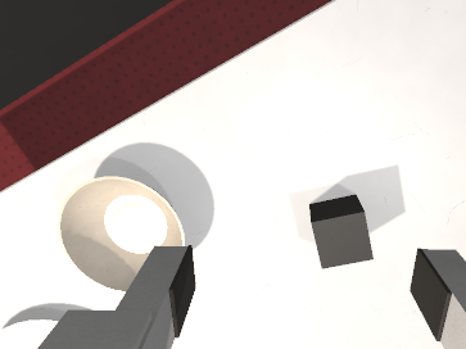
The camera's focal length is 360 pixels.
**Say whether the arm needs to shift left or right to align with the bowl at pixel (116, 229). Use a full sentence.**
The bowl at pixel (116, 229) lies to the gripper's left.

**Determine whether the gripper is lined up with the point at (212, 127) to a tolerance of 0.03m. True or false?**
false

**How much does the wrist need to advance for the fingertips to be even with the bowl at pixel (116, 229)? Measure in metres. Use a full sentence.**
In the gripper's forward direction, the gap from the tips to the bowl at pixel (116, 229) measures 0.260m.

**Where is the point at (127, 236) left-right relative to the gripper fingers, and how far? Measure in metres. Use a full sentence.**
Seen from the wrist camera, the point at (127, 236) is offset from the fingertips by 0.190m to the left.

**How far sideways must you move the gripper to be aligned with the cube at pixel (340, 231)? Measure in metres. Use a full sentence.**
Seen from the wrist camera, the cube at pixel (340, 231) is offset from the fingertips by 0.053m to the right.

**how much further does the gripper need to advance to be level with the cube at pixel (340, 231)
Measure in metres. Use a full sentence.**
The along-axis distance from the fingertips to the cube at pixel (340, 231) works out to 0.201m.

